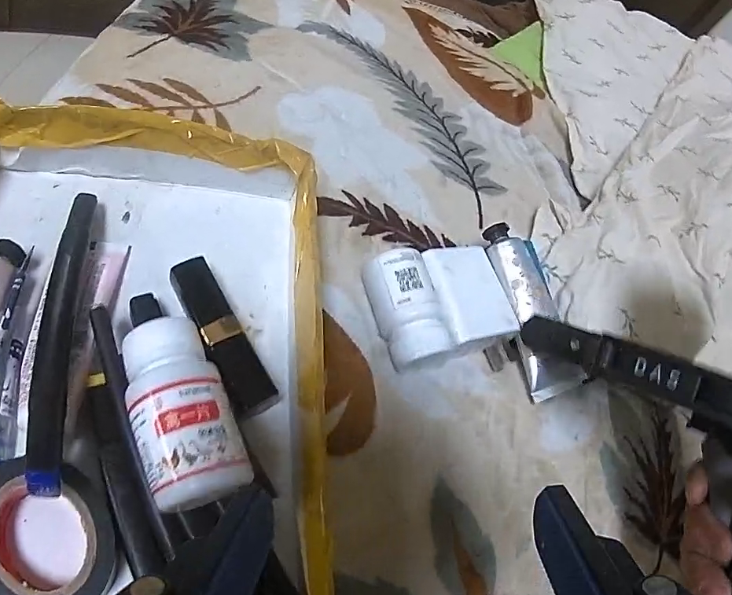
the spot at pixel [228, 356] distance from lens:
18.6 centimeters
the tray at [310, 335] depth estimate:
18.9 centimeters
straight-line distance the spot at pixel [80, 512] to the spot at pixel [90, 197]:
14.1 centimeters
